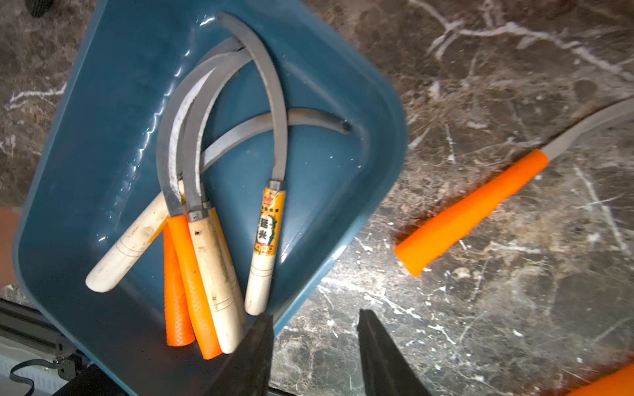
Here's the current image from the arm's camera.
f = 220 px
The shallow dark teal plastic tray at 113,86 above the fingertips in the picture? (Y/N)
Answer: Y
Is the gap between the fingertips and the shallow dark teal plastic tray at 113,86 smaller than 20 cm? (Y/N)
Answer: N
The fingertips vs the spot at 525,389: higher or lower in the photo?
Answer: higher
